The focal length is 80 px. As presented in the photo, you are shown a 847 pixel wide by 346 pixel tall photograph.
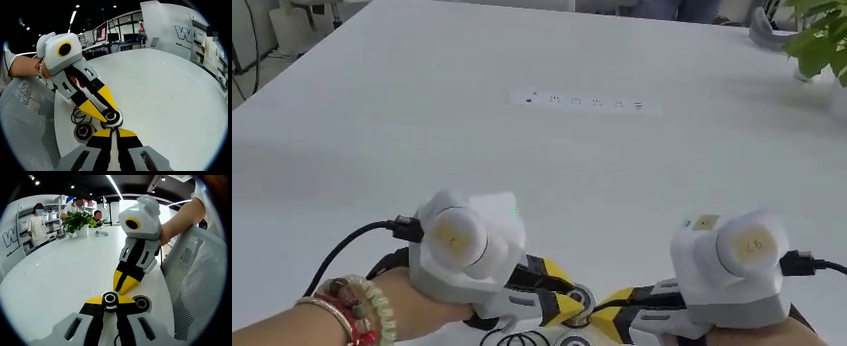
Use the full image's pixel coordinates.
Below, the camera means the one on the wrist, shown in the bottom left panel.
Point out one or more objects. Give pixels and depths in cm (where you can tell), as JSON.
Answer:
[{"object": "mesh chair", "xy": [199, 281]}, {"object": "wheel", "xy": [109, 298], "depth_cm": 12.4}]

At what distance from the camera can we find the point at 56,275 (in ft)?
0.655

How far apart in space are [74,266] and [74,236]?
0.715m

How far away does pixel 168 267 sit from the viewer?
196mm

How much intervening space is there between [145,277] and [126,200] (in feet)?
19.428

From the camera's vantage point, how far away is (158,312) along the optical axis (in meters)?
0.099

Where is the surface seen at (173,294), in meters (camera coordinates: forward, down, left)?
(0.134, 0.086, -0.159)

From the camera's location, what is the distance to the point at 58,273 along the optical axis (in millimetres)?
208

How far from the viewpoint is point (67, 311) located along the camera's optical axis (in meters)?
0.104

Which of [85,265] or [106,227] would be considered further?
[106,227]

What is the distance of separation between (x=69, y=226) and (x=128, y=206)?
5.329 metres

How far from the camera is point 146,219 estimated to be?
0.096 metres

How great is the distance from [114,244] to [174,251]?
1.062ft

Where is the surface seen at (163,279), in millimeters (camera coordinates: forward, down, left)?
(174, 51, -147)

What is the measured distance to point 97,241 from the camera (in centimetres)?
50.7

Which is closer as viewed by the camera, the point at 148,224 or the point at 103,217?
the point at 148,224

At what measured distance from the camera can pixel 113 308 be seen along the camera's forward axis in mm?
110

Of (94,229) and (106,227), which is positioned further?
(106,227)
